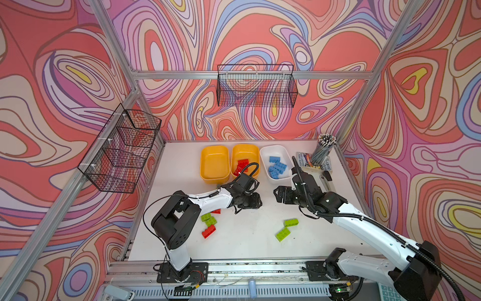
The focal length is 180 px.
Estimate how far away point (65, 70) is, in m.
0.590
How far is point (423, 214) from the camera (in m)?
0.678
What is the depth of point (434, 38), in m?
0.653
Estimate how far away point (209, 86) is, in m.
0.997
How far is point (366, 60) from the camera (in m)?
0.902
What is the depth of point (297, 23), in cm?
80.1
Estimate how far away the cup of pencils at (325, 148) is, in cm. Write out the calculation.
True size ≈ 17.3 cm
Opposite edges: (321, 163), (329, 133)
Size in the image = √((329 − 321)² + (163 − 133)²) = 31 px
Depth = focal length × true size ÷ size in the image = 180 × 17.3 ÷ 31 = 100.5 cm
